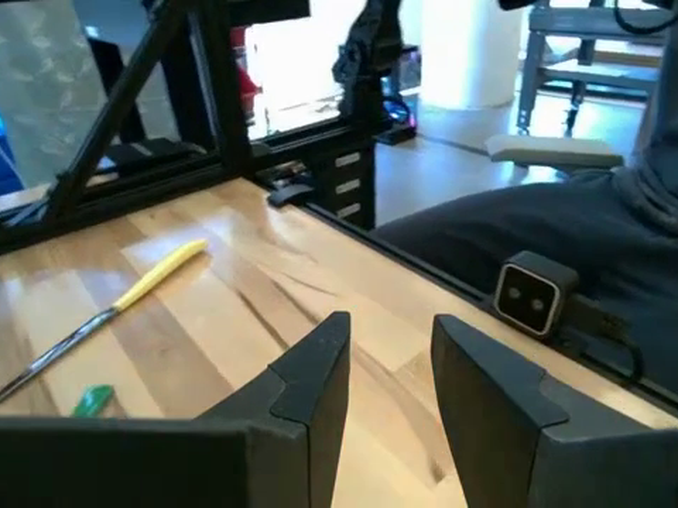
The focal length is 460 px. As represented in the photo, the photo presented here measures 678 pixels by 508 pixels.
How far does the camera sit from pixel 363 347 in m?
0.334

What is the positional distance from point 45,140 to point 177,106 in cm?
147.1

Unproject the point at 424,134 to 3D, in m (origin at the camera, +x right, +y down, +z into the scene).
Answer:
(0.568, -0.789, 3.016)

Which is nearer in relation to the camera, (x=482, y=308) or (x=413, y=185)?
(x=482, y=308)

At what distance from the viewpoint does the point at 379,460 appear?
25.6 cm

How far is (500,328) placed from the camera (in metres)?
0.342

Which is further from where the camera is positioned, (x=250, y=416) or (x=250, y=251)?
(x=250, y=251)

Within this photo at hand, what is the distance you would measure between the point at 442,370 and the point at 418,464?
0.608 feet

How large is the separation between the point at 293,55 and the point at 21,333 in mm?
2818

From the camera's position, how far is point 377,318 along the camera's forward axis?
1.185 ft

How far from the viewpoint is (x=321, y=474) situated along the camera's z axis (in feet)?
0.218

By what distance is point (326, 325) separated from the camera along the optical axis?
0.096m

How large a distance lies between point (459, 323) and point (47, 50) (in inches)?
92.99

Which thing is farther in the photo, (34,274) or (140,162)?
(140,162)

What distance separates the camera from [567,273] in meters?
0.307

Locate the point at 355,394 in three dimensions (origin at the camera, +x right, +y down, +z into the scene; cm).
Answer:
(1.1, 9.2, 29.8)

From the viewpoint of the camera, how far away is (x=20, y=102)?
1952mm
